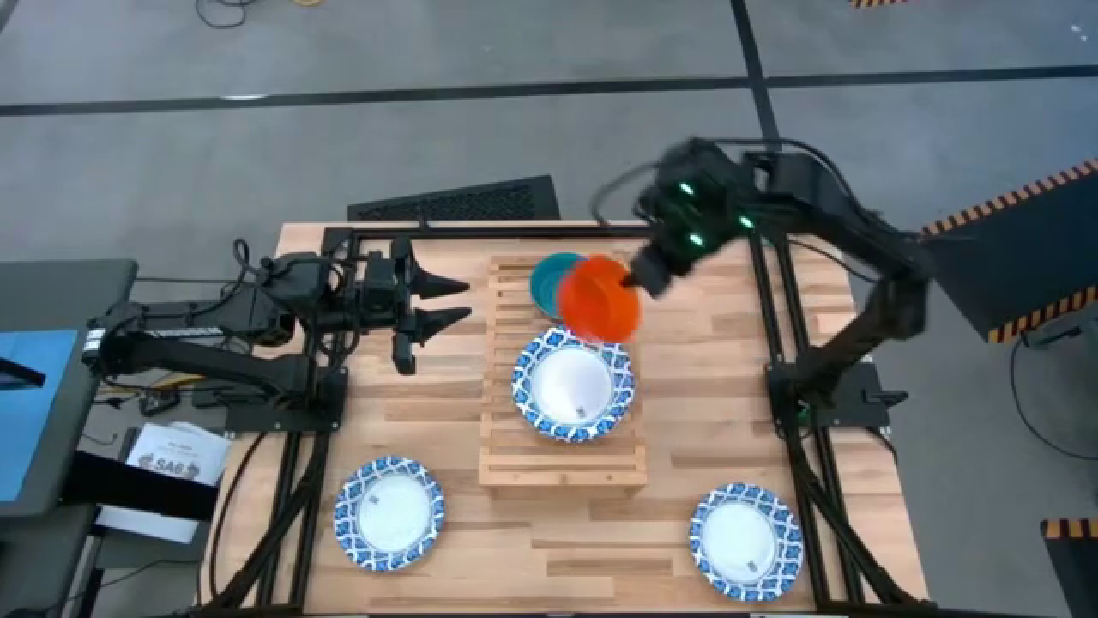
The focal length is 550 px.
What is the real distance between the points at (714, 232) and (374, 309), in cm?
41.5
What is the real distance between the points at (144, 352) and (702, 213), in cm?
76.7
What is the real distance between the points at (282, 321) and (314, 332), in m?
0.050
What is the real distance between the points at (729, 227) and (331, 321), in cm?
49.2
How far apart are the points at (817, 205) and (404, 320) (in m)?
0.482
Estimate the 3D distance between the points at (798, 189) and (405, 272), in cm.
48.6
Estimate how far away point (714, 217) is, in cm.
62.5
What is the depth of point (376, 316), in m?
0.677
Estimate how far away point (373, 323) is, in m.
0.692
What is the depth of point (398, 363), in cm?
65.1
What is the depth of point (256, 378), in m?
0.862
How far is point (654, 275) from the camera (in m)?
0.618
